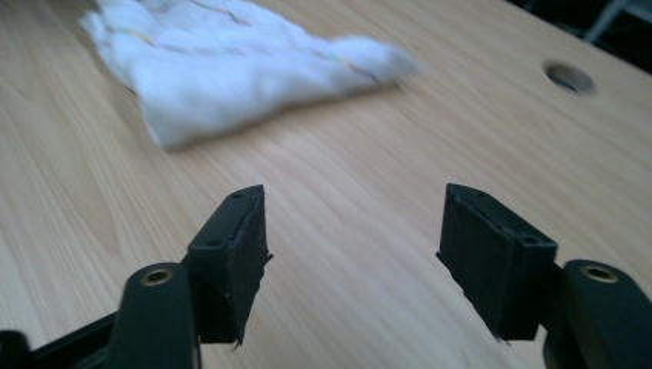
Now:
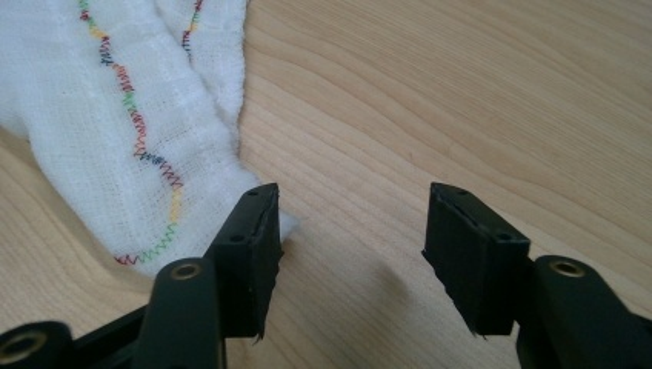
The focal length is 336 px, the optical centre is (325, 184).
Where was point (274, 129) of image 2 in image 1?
[347, 310]
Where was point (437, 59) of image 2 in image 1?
hidden
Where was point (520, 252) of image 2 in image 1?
on the gripper
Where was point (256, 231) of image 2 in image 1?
on the gripper
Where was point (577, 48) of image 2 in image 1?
[632, 246]
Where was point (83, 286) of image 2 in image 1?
out of view
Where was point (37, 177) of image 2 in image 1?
hidden
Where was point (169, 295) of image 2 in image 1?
on the gripper
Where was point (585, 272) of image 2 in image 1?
on the gripper
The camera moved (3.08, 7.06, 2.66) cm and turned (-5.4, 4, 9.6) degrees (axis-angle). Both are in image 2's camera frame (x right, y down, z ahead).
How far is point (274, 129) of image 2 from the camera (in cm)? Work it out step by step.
Match in image 1: (347, 310)
Lens distortion: small
Without the rotation = (347, 310) rotated by (5.4, -4, -9.6) degrees = (341, 271)
Shift in y = 271 - 129 = 142 px
Pixels from centre = 271 - 184 = 87 px
Depth = (focal length * move down - pixels from centre * move ahead) / shift = (336 * 7.06 - 87 * 2.66) / 142 = (2372.16 - 231.42) / 142 = 2140.74 / 142 = 15.1 cm
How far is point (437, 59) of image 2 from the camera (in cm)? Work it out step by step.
Match in image 1: hidden, so can't triangulate
Depth ~ 18.6 cm
